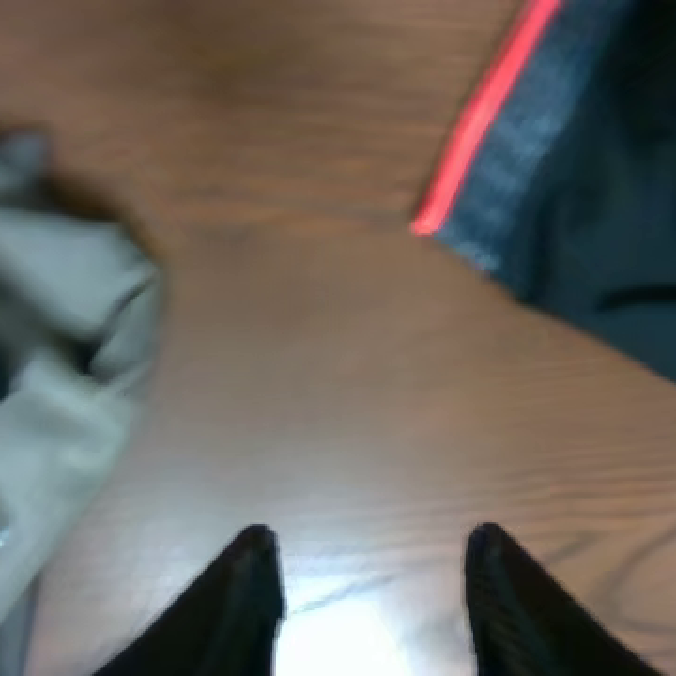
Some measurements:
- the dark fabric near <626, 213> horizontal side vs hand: right
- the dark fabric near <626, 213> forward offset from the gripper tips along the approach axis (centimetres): 27.2
